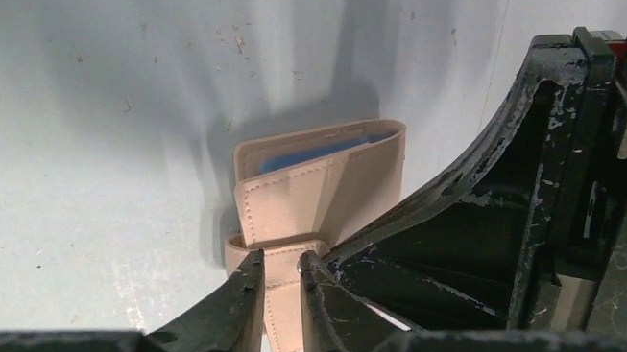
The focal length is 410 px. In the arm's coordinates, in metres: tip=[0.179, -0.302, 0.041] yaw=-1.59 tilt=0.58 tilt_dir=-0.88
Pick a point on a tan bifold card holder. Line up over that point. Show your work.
Tan bifold card holder: at (308, 199)
Going straight down, the gripper lands at: (257, 234)
Error right in the picture ≈ 0.022 m
Error up in the picture ≈ 0.012 m
Picture right, in the arm's axes = (cos(yaw), sin(yaw)) = (cos(-1.59), sin(-1.59)) = (-0.019, -1.000)
Picture up, in the arm's axes = (-sin(yaw), cos(yaw)) = (1.000, -0.019)
Move = error right × picture right + error up × picture up = 0.022 × (-0.019, -1.000) + 0.012 × (1.000, -0.019) = (0.012, -0.022) m
Goal = tip + move = (0.179, -0.302) + (0.012, -0.022) = (0.191, -0.324) m
Length of the move = √(0.012² + (-0.022)²) = 0.025 m
Lined up already (within 0.02 m)? 0.025 ≥ 0.02, so no
